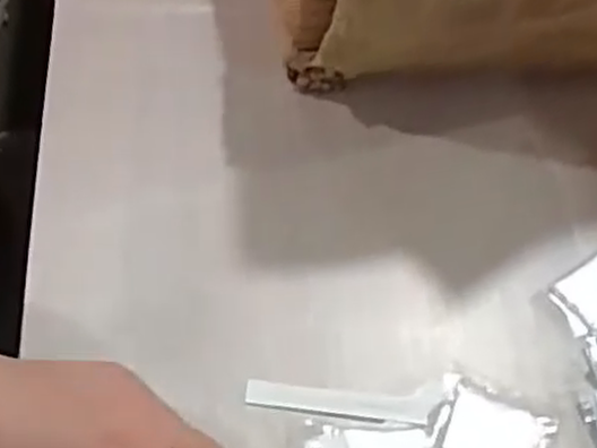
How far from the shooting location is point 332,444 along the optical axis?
16.11 inches

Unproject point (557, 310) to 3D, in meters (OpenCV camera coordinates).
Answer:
(0.138, 0.047, 0.462)

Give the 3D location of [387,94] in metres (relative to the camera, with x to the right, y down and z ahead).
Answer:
(0.054, -0.079, 0.534)

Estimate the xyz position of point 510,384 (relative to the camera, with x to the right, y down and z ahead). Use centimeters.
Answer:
(10.9, 8.3, 43.9)

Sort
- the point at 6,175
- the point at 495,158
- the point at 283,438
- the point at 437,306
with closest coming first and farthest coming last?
the point at 283,438, the point at 437,306, the point at 495,158, the point at 6,175

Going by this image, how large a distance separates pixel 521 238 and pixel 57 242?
0.26 meters

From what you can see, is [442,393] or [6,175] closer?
[442,393]

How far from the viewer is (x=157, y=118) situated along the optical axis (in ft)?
1.70

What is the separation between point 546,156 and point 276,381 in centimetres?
21.6

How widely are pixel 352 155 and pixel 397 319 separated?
10.4 centimetres

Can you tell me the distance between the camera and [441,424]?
1.385ft

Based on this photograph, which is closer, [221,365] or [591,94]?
[221,365]

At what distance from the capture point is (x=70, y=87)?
51.7 centimetres

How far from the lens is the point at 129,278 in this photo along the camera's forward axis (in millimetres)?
460

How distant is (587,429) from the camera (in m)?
0.43

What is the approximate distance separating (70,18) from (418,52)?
223mm

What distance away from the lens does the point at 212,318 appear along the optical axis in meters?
0.45

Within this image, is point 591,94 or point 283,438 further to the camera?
point 591,94

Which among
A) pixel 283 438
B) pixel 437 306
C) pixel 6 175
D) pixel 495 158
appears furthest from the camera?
pixel 6 175

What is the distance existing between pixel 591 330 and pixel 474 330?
0.06m

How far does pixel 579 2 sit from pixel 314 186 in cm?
17.1

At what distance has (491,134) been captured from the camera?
51.9 cm

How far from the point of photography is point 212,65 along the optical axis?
539 mm
